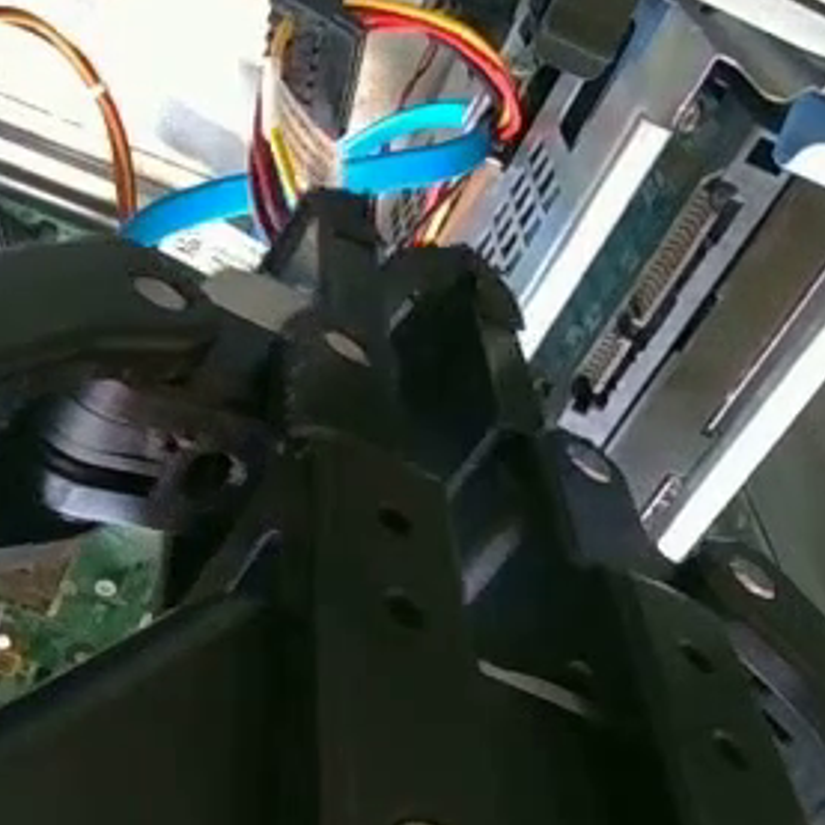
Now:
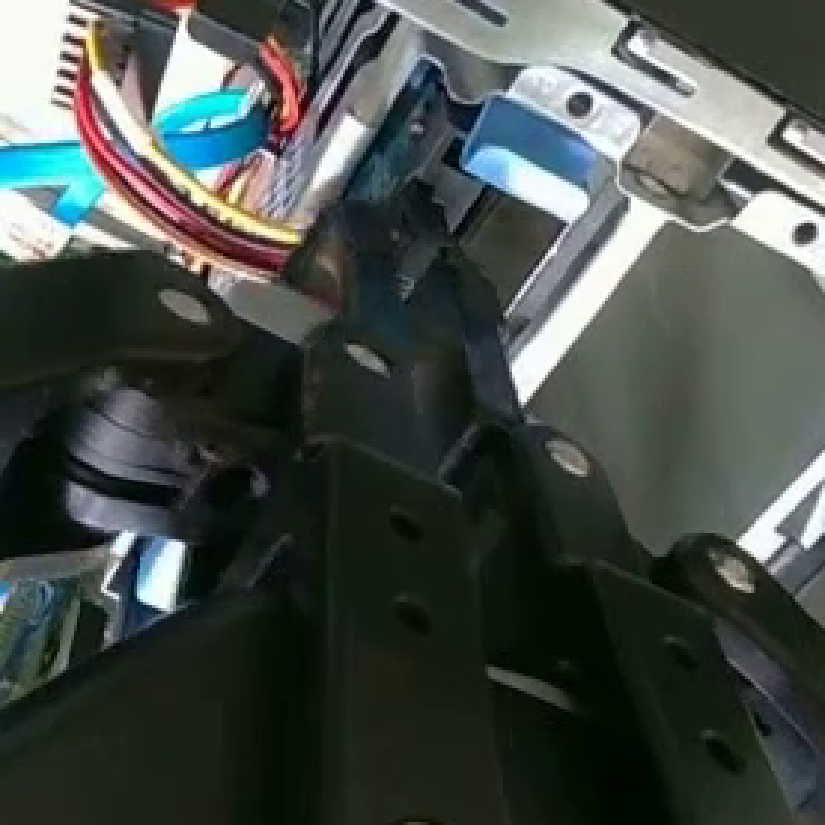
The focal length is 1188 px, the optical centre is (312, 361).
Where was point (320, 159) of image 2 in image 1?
[609, 167]
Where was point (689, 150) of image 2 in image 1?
out of view
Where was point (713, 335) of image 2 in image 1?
out of view
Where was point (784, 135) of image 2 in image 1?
out of view
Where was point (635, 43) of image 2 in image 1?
out of view
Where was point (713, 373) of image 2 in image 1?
out of view
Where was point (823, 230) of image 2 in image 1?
out of view
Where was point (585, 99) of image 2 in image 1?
out of view
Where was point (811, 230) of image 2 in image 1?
out of view
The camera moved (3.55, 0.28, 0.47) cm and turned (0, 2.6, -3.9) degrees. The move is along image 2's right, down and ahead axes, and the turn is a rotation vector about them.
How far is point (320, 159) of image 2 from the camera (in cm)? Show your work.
In image 1: (609, 167)
Lens distortion: small
Without the rotation = (609, 167) rotated by (0, -2.6, 3.9) degrees = (565, 188)
Parallax in x = 565 - 320 = 245 px
Pixels from centre = 565 - 312 = 253 px
Depth = (focal length * move right - pixels from centre * move ahead) / parallax = (1188 * 3.55 - 253 * 0.47) / 245 = (4217.4 - 118.91) / 245 = 4098.49 / 245 = 16.7 cm
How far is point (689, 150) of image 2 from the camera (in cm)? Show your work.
In image 1: out of view, so can't triangulate
Estimated depth ~ 16.0 cm
